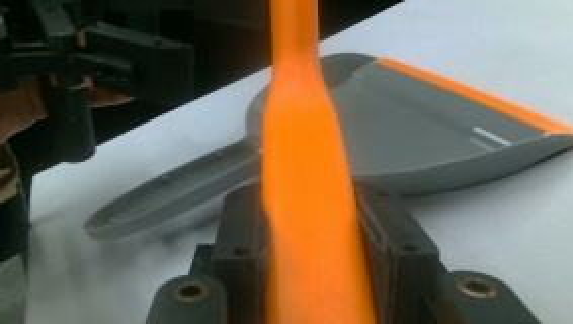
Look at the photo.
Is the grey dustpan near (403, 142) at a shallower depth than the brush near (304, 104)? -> No
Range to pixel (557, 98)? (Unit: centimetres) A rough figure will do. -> ~27cm
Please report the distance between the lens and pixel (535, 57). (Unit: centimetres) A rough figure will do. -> ~32cm
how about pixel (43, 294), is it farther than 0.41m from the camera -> No
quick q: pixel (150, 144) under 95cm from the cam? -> Yes
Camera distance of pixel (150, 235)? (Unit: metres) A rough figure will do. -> ~0.27m
